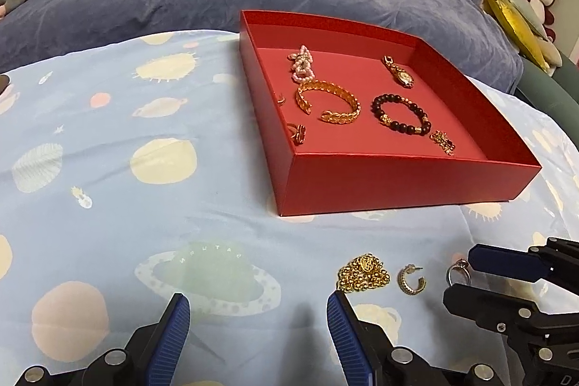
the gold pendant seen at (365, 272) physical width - 1.9 cm
